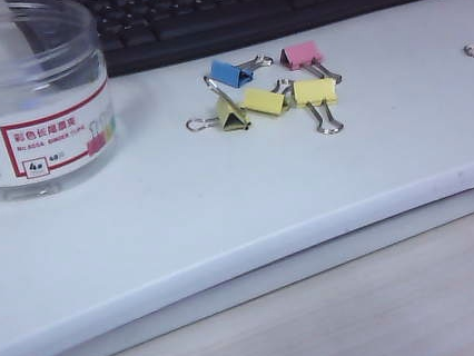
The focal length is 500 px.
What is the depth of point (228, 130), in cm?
29.7
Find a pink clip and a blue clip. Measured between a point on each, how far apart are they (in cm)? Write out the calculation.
Pink clip: at (300, 55), depth ≈ 35.7 cm
Blue clip: at (226, 73), depth ≈ 34.2 cm
Gap in the image plane ≈ 5.6 cm
Depth gap = 35.7 − 34.2 = 1.5 cm
Total distance = √(gap in the image plane² + depth gap²) = √(5.6² + 1.5²) = 5.8 cm
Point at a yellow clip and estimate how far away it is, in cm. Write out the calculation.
Pixel: (318, 90)
Opposite edges: (294, 93), (334, 90)
Span in the image = √((334 − 294)² + (93 − 90)²) = 40 px
Real span ≈ 2.5 cm
Distance = focal length × real span ÷ span in the image = 500 × 2.5 ÷ 40 = 31.2 cm
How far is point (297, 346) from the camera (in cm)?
24.9
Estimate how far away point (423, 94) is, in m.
0.322
